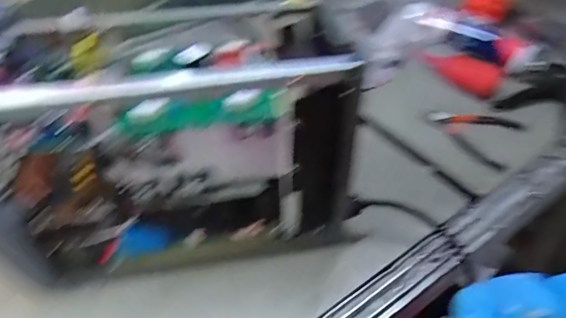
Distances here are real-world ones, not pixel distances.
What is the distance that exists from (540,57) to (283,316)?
0.618 metres

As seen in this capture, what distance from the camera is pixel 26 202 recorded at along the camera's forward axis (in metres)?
0.392

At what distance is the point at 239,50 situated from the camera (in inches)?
16.18

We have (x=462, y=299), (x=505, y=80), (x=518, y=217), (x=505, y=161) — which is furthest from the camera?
(x=505, y=80)

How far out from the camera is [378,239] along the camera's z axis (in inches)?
20.06

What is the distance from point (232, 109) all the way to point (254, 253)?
0.192 m

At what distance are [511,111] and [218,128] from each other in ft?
1.694

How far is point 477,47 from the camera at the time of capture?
818 mm

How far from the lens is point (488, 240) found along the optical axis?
1.713 ft

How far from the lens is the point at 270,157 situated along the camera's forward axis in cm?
41.4

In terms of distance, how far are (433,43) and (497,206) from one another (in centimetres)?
40.9

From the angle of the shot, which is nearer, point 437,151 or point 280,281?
point 280,281

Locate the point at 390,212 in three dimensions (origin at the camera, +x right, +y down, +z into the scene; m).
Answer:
(0.123, 0.062, 0.504)

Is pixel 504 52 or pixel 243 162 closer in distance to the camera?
pixel 243 162

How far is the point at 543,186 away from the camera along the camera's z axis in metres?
0.597

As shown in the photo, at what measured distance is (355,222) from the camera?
0.504 meters

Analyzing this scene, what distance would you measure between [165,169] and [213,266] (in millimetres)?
133

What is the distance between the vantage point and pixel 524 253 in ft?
4.169

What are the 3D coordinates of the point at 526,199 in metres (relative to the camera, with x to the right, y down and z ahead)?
(0.320, 0.053, 0.578)

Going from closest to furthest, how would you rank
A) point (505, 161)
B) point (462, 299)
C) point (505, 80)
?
point (462, 299) → point (505, 161) → point (505, 80)

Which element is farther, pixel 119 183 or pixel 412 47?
pixel 412 47

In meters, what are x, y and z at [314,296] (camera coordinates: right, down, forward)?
(0.035, 0.153, 0.487)

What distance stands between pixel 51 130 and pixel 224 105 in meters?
0.140
